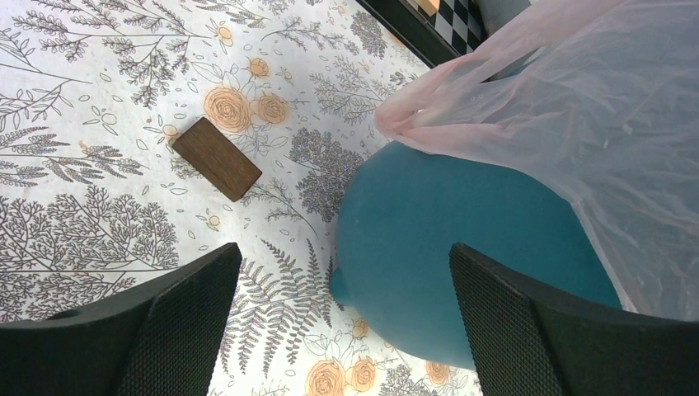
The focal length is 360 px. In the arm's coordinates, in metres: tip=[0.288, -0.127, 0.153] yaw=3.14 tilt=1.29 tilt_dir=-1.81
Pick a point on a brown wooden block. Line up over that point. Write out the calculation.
Brown wooden block: pixel (216, 158)
Going straight down, the gripper lands at: (220, 277)
Error right in the picture ≈ -0.019 m
Error up in the picture ≈ 0.082 m
Picture right, in the arm's axes = (cos(yaw), sin(yaw)) = (cos(3.14), sin(3.14)) = (-1.000, 0.002)
Picture up, in the arm's axes = (-sin(yaw), cos(yaw)) = (-0.002, -1.000)
Move = error right × picture right + error up × picture up = -0.019 × (-1.000, 0.002) + 0.082 × (-0.002, -1.000) = (0.019, -0.082) m
New position = tip + move = (0.288, -0.127) + (0.019, -0.082) = (0.307, -0.209) m
Distance to move = √(0.019² + (-0.082)²) = 0.084 m
Lined up already (within 0.02 m)? 0.084 ≥ 0.02, so no
